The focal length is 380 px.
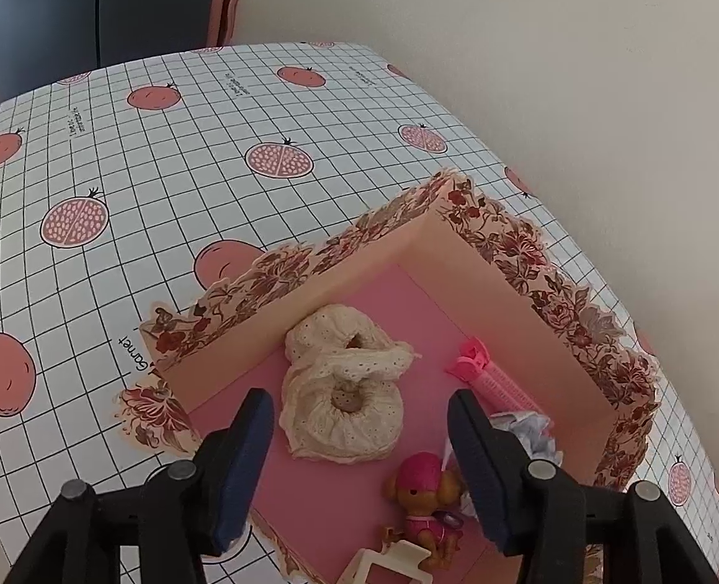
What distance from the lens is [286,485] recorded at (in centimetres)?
21.5

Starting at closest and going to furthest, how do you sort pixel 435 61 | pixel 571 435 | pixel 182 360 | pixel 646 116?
pixel 182 360
pixel 571 435
pixel 646 116
pixel 435 61

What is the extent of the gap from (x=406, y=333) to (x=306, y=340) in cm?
9.4

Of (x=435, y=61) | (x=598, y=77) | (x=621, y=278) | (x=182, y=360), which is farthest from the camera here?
(x=435, y=61)

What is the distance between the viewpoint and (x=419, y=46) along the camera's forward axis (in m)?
0.625

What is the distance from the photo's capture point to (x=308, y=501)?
213mm

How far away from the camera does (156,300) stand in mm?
256

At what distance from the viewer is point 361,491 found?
226 mm

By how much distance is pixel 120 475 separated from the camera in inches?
7.27

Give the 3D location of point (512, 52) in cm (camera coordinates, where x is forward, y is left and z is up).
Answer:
(49.2, -24.7, 38.9)

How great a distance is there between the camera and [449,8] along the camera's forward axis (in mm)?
539

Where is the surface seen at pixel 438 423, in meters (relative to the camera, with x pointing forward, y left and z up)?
(0.269, -0.059, -0.098)

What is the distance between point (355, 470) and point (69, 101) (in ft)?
1.756

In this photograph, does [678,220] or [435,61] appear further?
[435,61]

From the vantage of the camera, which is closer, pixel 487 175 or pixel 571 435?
pixel 571 435

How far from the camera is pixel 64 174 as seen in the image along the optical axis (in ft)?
0.936

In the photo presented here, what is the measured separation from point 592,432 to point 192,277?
0.340 m

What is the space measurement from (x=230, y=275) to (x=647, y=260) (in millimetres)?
546

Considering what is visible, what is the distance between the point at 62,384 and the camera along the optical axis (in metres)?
0.198

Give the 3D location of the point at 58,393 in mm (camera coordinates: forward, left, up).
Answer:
(194, 206, -68)

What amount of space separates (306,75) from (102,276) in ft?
1.374

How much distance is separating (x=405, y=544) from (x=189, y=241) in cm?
27.4

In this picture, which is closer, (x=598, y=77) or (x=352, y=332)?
(x=352, y=332)
